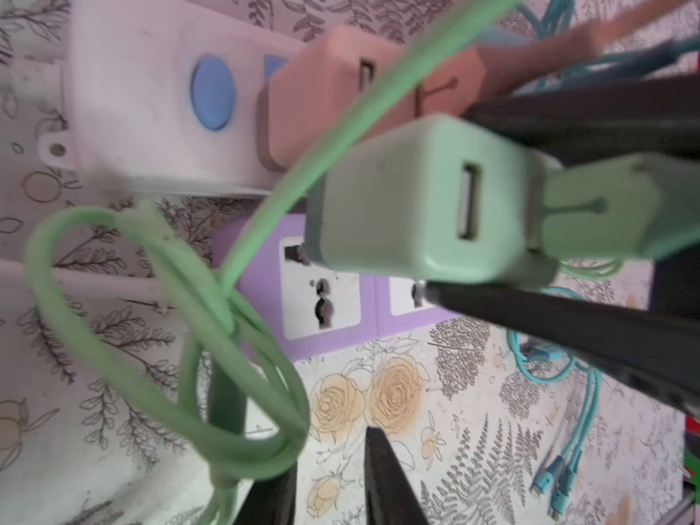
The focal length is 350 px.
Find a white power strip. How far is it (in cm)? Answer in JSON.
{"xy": [137, 143], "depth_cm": 9.5}
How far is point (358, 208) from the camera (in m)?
0.067
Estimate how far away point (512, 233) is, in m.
0.062
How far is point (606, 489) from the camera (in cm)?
35.2
